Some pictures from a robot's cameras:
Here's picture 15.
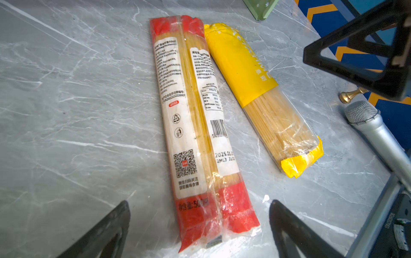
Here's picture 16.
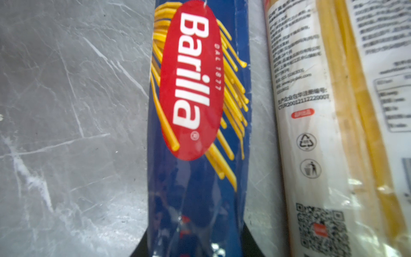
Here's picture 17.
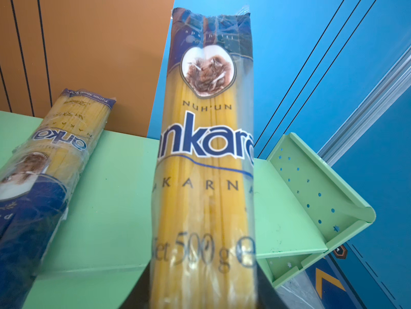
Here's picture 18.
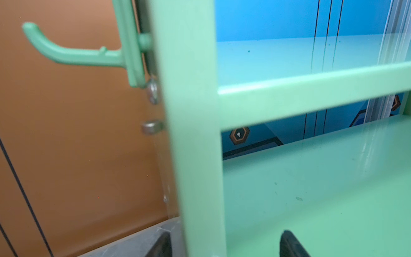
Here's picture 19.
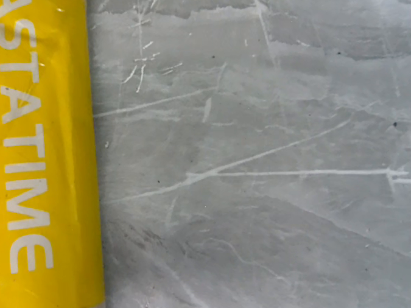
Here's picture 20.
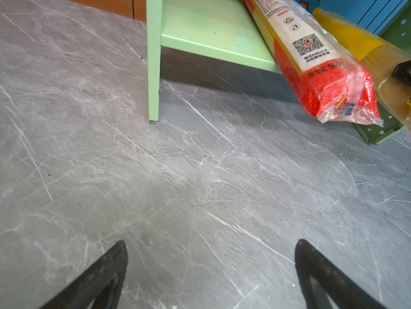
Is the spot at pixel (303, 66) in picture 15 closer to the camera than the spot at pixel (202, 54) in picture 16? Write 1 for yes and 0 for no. 0
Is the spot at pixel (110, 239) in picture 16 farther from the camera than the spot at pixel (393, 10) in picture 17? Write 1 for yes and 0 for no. 0
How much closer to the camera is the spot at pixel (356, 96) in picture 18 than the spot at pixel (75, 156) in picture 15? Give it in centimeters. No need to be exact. 6 cm
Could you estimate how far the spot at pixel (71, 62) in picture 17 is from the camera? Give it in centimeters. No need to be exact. 33 cm
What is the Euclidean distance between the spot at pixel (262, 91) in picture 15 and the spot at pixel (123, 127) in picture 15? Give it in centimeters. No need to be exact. 20 cm
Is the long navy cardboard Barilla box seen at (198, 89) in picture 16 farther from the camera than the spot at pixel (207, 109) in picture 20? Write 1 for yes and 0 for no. 0
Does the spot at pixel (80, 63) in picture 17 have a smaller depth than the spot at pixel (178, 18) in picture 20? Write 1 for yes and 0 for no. 0
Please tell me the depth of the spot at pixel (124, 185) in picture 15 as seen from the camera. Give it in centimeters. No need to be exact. 15 cm
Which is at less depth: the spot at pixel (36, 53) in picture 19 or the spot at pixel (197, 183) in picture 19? the spot at pixel (36, 53) in picture 19
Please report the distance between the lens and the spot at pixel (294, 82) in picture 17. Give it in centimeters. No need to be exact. 44 cm
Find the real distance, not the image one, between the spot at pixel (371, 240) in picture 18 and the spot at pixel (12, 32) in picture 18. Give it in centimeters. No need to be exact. 41 cm
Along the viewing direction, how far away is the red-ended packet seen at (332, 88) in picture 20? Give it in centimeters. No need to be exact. 14 cm
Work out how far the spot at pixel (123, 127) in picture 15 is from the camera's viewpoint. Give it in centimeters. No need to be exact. 17 cm
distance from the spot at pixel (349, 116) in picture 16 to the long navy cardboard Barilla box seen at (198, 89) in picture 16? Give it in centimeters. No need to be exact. 9 cm
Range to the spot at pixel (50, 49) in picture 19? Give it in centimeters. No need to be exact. 17 cm
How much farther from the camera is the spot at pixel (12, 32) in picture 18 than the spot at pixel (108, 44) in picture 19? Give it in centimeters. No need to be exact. 6 cm
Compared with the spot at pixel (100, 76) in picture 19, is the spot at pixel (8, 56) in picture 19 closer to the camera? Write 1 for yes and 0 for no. 1
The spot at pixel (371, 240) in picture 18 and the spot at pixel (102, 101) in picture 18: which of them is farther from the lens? the spot at pixel (102, 101) in picture 18
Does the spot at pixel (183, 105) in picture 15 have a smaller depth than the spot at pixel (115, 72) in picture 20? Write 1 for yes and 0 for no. 1
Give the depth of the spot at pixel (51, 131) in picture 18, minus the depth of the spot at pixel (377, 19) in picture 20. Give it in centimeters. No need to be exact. -17 cm
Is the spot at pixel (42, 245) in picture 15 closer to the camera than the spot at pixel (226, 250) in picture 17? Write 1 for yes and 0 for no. 0
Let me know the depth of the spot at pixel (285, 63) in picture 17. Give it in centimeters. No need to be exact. 41 cm
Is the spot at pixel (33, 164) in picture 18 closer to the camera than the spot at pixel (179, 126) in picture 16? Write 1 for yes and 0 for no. 0
